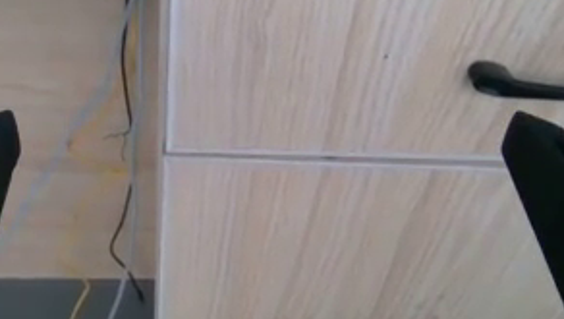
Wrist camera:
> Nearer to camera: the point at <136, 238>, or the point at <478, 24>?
the point at <478, 24>
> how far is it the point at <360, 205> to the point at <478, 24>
13.6 cm
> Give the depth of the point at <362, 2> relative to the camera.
30.3 cm
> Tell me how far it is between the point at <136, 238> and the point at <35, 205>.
19.2 cm
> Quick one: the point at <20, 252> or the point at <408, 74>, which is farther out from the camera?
the point at <20, 252>
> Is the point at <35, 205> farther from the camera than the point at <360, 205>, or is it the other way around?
the point at <35, 205>
